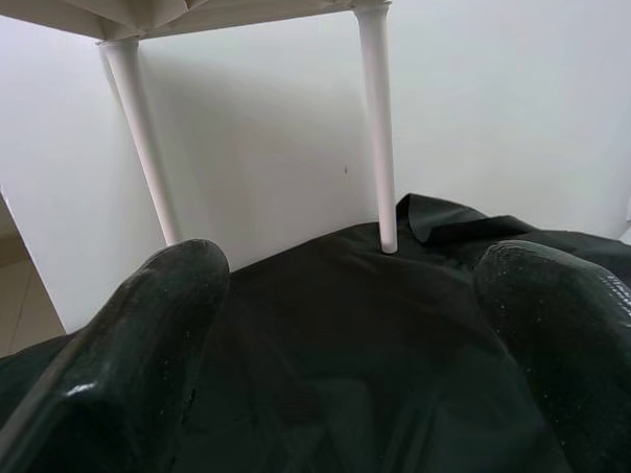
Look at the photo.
Input: So how far is the point at (266, 367) from the point at (615, 351), in cm?
Output: 41.3 cm.
Input: What's the as-the-crow-flies distance from the point at (557, 333) to the point at (346, 202), in cm?
Output: 68.8 cm.
Input: distance from camera to the point at (346, 202), in cm?
Output: 75.4 cm.
Input: Which one is closer up, the point at (266, 367) or the point at (615, 351)?
Output: The point at (615, 351).
Input: So how far is the point at (7, 141) from the point at (370, 72), in cm?
Output: 44.2 cm.
Input: I want to know how far the point at (370, 72) is from the camera. (Unit: cm)
Output: 52.2 cm.
Input: please estimate depth for the point at (557, 333)
(Unit: cm)
Output: 7.1 cm.
Input: I'd like the distance from the camera to the point at (7, 141). (Unit: cm)
Output: 50.2 cm.
